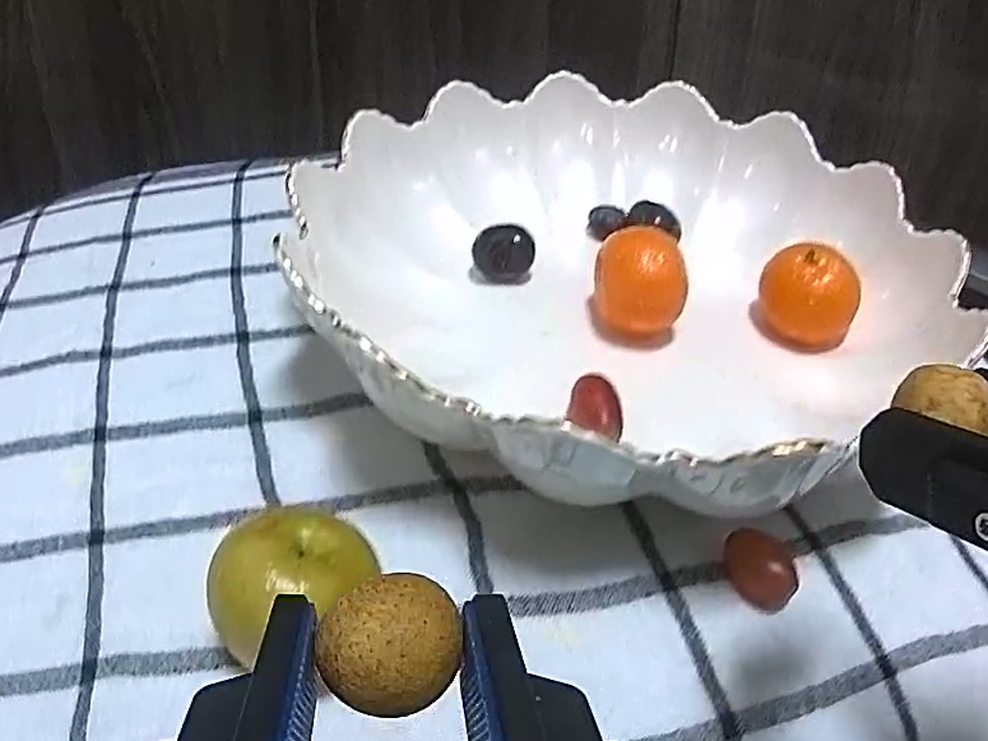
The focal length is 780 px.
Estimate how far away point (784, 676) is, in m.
0.20
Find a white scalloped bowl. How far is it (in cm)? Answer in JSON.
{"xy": [732, 422], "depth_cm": 27.5}
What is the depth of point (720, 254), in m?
0.36
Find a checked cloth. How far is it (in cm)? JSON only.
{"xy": [31, 440], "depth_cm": 28.7}
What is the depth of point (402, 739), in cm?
19.9
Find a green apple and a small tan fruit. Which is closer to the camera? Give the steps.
Green apple: pixel (286, 550), depth ≈ 19.7 cm
Small tan fruit: pixel (393, 635), depth ≈ 10.9 cm
Comparison: 10.9 < 19.7
Closer to the camera: small tan fruit
